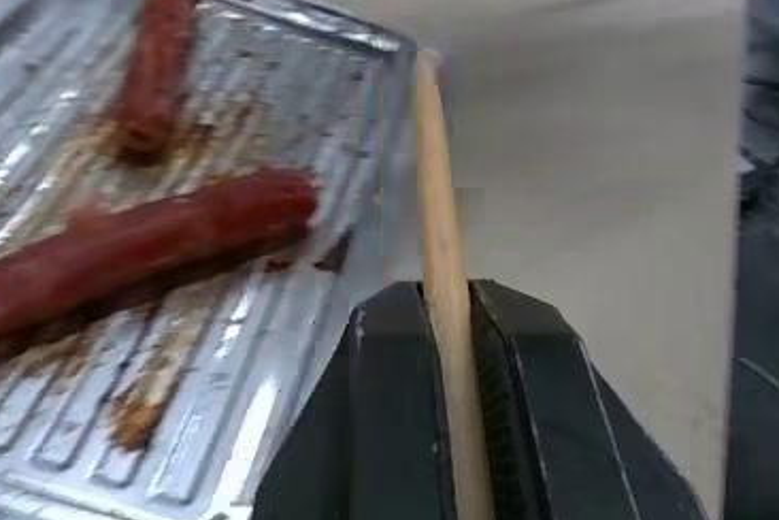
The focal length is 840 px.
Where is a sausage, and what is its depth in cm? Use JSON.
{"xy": [107, 250], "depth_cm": 19.2}
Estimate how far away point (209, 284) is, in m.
0.209
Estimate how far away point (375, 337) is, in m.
0.079
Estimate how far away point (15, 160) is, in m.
0.228
